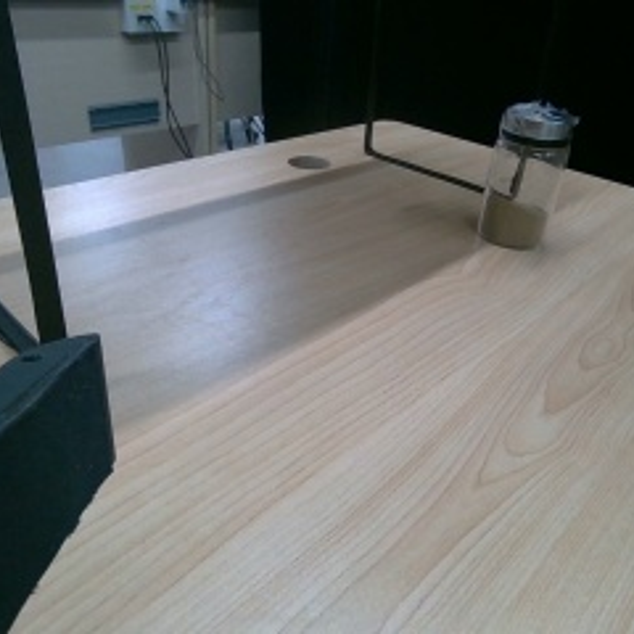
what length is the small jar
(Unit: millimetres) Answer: 118 mm.
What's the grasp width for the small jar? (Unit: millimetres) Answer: 57 mm.
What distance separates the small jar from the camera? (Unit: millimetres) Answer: 457 mm.
